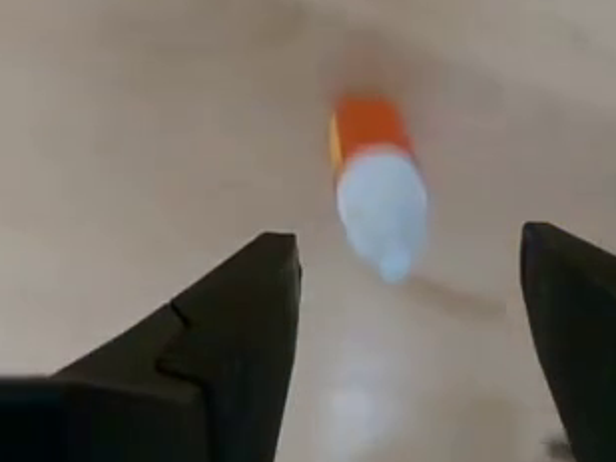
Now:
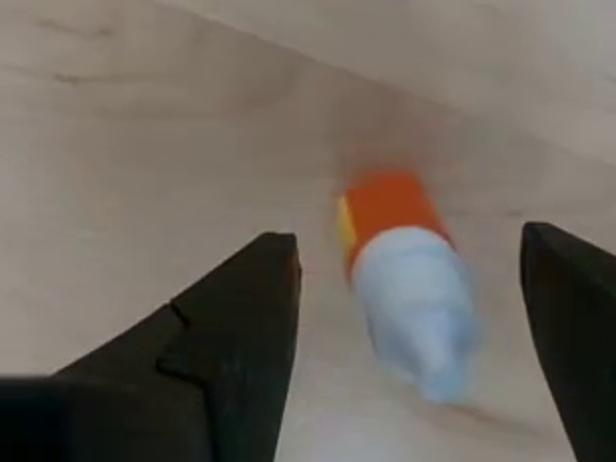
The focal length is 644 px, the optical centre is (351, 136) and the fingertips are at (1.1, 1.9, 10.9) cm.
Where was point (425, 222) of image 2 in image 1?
[393, 141]
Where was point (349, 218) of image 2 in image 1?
[337, 138]
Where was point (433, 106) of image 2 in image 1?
[409, 45]
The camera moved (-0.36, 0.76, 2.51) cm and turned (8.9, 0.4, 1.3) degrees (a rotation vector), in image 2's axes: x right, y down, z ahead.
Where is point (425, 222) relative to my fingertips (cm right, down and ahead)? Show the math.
Match in image 1: (393, 141)
Lens distortion: small
Without the rotation = (393, 141) rotated by (-8.9, -0.4, -1.3) degrees = (390, 241)
Shift in x = 390 - 425 = -35 px
Pixels from centre = 390 - 351 = 39 px
Depth = (focal length · move right - pixels from centre · move ahead) / shift = (644 · (-0.36) - 39 · 2.51) / (-35) = (-231.84 - 97.89) / (-35) = -329.73 / (-35) = 9.4 cm
Right of the camera = (x - centre x) · depth / focal length = (425 - 351) · 9.4 / 644 = 1.1 cm
Down from the camera = (y - centre y) · depth / focal length = (222 - 136) · 9.4 / 644 = 1.3 cm
From the fingertips = (right, down, depth) - fingertips = (1.1, 1.3, 9.4) - (1.1, 1.9, 10.9) = (0.0, -0.6, -1.5) cm
Would the fingertips close on that exact spot? maybe
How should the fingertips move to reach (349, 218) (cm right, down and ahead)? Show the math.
Match in image 1: (337, 138)
Lens distortion: small, but the parallax is too slight for a reliable depth
Estimated depth ≈ 10.8 cm
Right of the camera = (x - centre x) · depth / focal length = (349 - 351) · 10.8 / 644 = 0.0 cm
Down from the camera = (y - centre y) · depth / focal length = (218 - 136) · 10.8 / 644 = 1.4 cm
From the fingertips = (right, down, depth) - fingertips = (0.0, 1.4, 10.8) - (1.1, 1.9, 10.9) = (-1.1, -0.5, -0.1) cm
Would the fingertips close on that exact spot? yes
